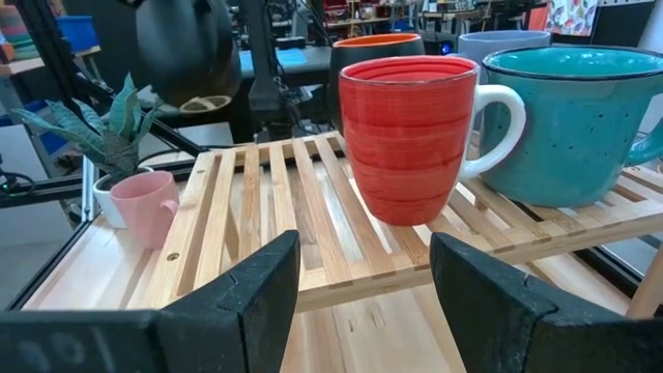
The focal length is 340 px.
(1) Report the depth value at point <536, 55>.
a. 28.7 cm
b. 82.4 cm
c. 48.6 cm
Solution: a.
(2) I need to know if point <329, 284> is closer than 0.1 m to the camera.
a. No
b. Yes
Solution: a.
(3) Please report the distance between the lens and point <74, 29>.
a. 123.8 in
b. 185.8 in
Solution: a.
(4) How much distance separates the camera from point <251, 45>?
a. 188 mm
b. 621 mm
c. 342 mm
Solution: b.
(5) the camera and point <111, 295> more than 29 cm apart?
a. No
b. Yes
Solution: b.
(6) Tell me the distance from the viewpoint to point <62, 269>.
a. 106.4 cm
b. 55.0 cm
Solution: b.
